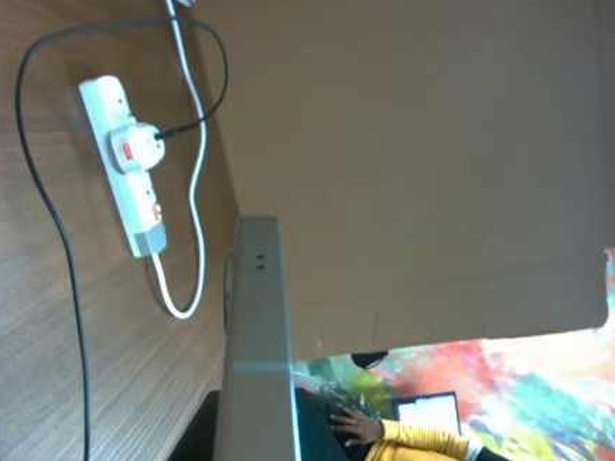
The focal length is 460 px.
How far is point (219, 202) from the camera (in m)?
0.839
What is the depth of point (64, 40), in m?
0.475
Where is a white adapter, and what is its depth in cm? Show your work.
Pixel: (132, 150)
Edges: (108, 76), (162, 248)
Apparent span = √((162 - 108)² + (248 - 76)²) = 180 px
Actual span ≈ 20.3 cm
Distance from the camera = focal length × actual span / apparent span = 460 × 20.3 / 180 = 51.9 cm
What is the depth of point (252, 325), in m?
0.093
